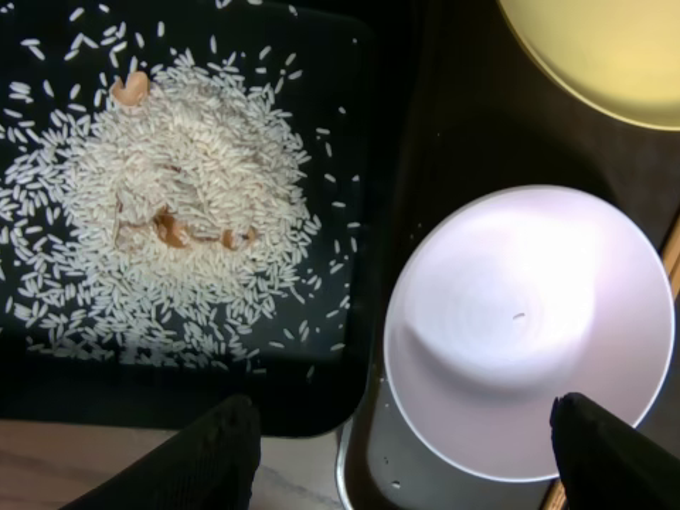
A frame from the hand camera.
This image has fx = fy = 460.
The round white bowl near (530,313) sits one hundred forty-five millimetres from the gripper's fingertips.
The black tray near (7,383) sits one hundred eighty-five millimetres from the gripper's fingertips.
